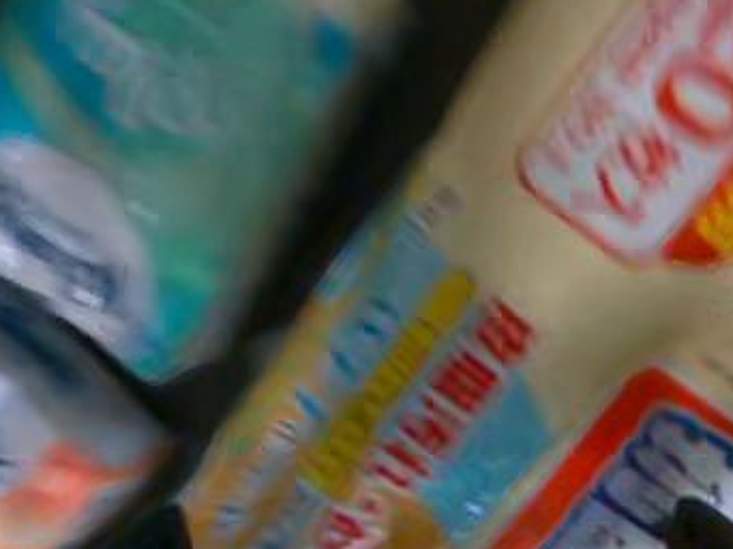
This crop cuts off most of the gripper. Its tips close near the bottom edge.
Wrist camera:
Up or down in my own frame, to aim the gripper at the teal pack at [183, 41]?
up
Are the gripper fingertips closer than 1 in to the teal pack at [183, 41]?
no
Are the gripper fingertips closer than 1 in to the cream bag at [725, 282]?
no
